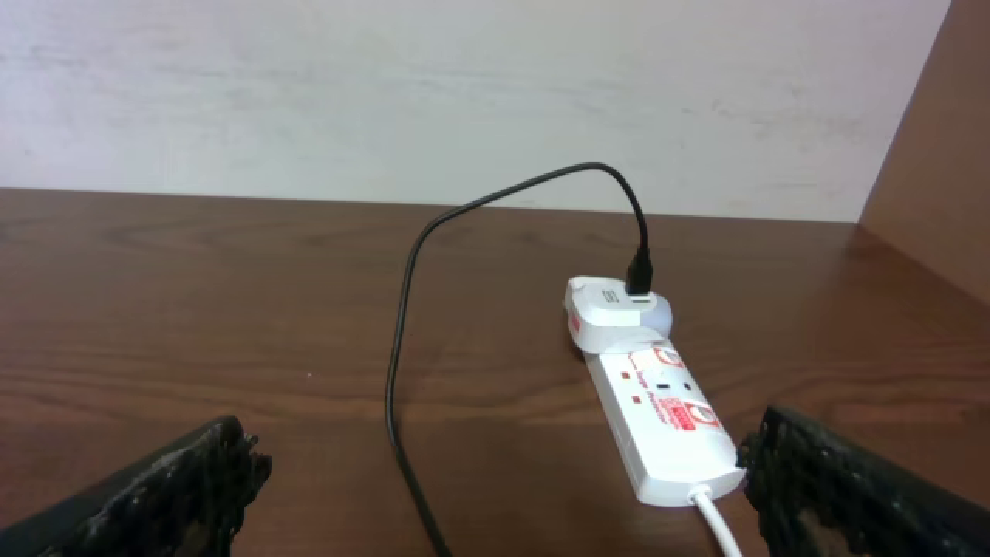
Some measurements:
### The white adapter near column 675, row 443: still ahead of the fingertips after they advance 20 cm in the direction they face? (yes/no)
no

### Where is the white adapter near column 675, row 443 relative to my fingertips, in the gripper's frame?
10.5 cm right, then 13.4 cm down, then 14.9 cm forward

